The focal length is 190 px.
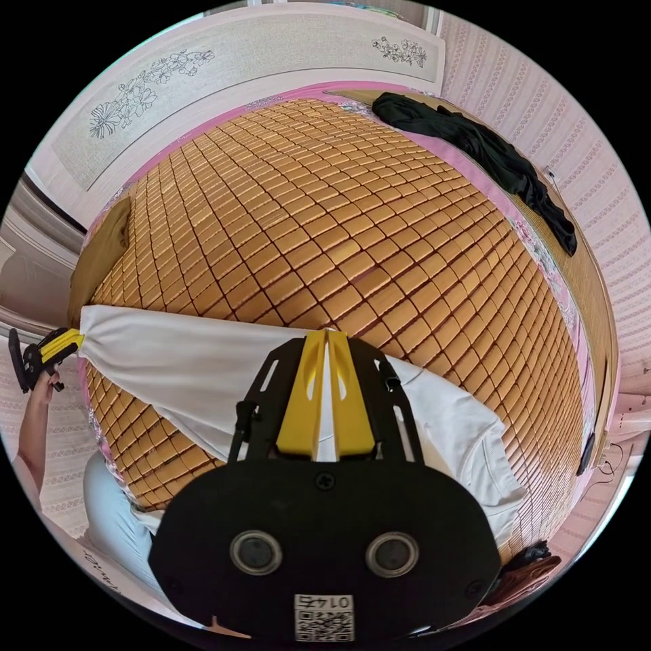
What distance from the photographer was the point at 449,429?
159mm

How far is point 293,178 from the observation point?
219mm

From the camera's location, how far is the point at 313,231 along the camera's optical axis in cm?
19.8

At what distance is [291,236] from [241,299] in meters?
0.09

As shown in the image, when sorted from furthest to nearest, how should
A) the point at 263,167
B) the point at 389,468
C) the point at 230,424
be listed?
the point at 263,167 > the point at 230,424 > the point at 389,468

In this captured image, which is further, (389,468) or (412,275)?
(412,275)

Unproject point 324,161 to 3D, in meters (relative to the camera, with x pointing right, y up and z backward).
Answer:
(-0.005, 0.266, -0.228)

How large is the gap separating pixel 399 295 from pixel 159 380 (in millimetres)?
281

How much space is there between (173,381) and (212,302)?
0.325ft

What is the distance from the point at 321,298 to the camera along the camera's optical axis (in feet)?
0.60

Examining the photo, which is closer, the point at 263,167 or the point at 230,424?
the point at 230,424

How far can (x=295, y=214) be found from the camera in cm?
20.4

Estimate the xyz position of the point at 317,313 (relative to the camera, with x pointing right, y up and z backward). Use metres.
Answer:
(-0.009, 0.017, -0.180)

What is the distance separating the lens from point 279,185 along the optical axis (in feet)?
0.71

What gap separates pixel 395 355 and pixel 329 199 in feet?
0.67

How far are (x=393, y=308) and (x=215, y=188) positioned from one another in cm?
31.7

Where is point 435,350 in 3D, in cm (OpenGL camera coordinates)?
(11.1, -2.0, -17.7)

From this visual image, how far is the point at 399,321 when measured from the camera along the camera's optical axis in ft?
0.59

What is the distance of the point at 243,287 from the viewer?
0.18m

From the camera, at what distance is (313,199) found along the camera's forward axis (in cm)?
20.9

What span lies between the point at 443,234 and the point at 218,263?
28.3 cm

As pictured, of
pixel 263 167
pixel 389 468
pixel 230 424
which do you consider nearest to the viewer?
pixel 389 468
